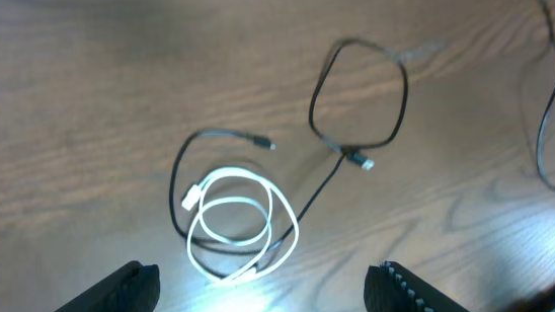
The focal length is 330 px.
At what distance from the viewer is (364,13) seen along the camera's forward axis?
48.1 centimetres

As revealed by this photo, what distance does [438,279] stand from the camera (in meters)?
0.47

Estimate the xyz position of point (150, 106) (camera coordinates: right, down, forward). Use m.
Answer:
(-0.149, -0.057, 0.379)

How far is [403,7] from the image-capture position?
503 mm

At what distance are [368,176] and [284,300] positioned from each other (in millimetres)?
197

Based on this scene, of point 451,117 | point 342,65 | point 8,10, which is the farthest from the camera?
point 451,117

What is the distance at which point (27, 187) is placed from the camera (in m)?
0.33

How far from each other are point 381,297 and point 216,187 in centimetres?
31.7

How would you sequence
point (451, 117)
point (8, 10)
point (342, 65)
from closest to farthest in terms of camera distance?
point (8, 10) < point (342, 65) < point (451, 117)

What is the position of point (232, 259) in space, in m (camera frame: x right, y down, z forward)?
(-0.054, 0.125, 0.390)

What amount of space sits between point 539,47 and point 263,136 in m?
0.52

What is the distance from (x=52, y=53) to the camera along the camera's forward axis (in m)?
0.35

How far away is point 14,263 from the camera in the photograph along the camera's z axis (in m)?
0.32

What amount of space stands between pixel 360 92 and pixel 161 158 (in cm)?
27.9

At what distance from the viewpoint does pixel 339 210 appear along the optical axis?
43.8 centimetres

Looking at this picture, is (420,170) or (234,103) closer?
(234,103)

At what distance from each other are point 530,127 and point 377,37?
1.007 feet

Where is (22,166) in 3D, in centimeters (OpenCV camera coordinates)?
(-27.0, 1.1, 33.4)

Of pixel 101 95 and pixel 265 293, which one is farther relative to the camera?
pixel 265 293

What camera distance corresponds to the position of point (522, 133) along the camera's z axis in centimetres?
54.8

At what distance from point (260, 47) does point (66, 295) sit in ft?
1.20

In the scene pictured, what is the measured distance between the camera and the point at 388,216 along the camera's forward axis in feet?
1.51

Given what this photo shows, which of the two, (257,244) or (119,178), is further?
(257,244)
